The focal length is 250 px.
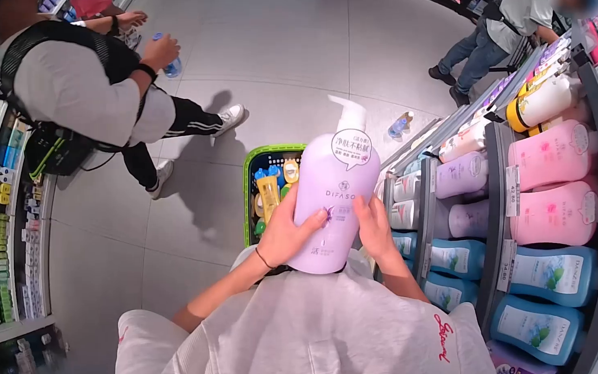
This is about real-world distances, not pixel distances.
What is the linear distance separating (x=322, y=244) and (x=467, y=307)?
0.28 meters

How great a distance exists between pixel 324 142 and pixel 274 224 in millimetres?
135

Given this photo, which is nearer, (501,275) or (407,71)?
(501,275)

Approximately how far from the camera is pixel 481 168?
1.610 ft

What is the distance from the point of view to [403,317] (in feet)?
0.75

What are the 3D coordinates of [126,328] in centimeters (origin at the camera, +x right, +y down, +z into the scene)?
(-22.6, 18.8, 23.3)

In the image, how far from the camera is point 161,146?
141.8cm

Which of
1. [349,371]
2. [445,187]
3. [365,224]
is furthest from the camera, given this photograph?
[445,187]

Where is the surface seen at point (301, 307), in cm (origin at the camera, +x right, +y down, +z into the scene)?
(0.5, 15.0, 28.6)

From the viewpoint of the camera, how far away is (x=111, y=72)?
1.420 ft

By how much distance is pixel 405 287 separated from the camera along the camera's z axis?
0.35 m

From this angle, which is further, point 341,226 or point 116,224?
point 116,224

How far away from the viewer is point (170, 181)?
1.40 metres

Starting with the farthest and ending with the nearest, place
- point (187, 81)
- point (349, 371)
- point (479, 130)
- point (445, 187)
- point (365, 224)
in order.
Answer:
point (187, 81) → point (445, 187) → point (479, 130) → point (365, 224) → point (349, 371)

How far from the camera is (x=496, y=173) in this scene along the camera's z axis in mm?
400

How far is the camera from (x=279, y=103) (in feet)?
5.12

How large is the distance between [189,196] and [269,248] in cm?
119.7

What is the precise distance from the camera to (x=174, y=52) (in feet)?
1.92

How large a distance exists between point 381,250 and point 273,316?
0.17 m

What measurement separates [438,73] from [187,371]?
219.5 cm

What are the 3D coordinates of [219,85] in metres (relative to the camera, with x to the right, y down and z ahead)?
(-0.562, -0.745, 1.648)

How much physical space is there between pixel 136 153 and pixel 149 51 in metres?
0.73

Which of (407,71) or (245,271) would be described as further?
(407,71)
